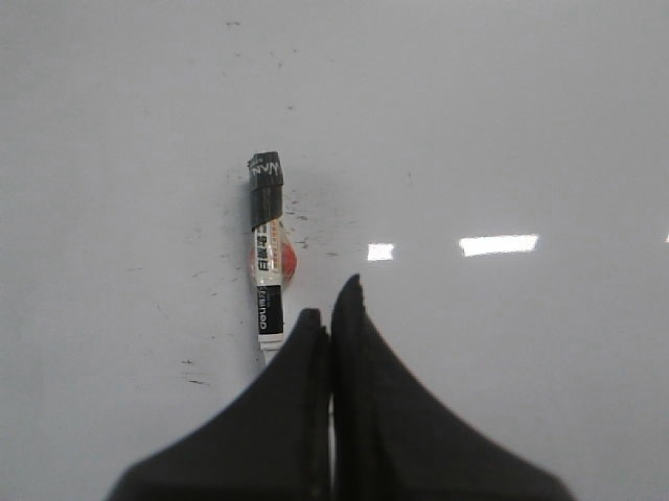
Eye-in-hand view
> is the marker closer than 500 mm to the camera
Return JSON.
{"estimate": true}
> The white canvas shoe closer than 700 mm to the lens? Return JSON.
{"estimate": null}
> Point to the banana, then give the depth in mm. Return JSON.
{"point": null, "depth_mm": null}
